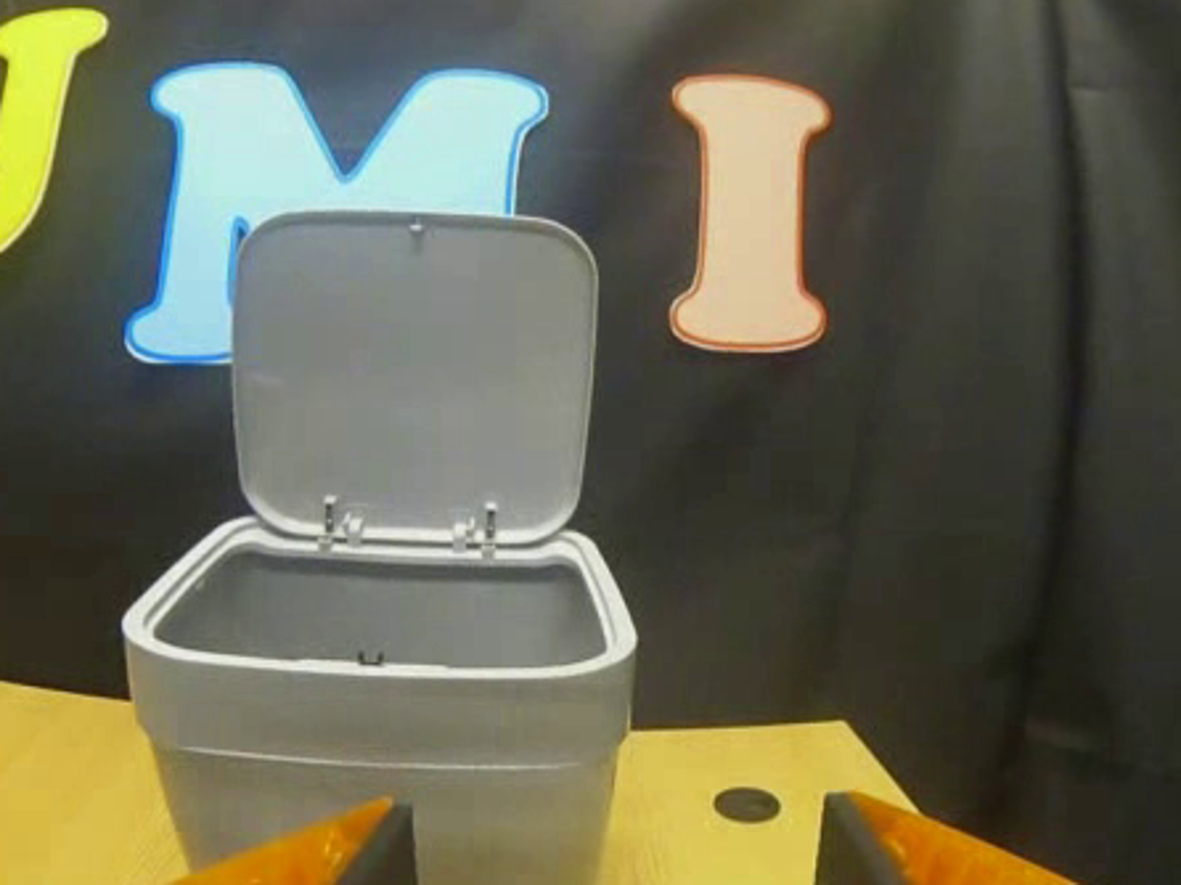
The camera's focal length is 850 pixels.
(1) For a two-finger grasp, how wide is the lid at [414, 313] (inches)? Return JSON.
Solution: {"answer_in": 8}
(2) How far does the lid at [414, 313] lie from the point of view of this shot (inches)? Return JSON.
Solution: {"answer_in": 17}
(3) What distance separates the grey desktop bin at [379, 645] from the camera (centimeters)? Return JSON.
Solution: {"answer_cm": 48}
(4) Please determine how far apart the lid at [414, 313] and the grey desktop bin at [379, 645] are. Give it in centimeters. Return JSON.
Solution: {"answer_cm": 22}
